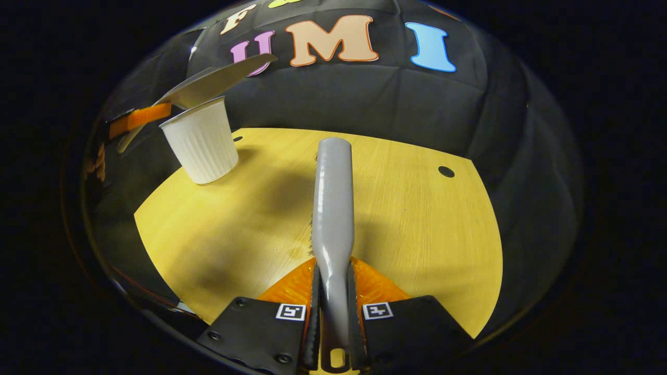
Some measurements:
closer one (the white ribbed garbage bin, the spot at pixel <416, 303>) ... spot at pixel <416, 303>
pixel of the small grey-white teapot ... not in this picture
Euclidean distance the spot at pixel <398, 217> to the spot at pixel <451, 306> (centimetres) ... 20.0
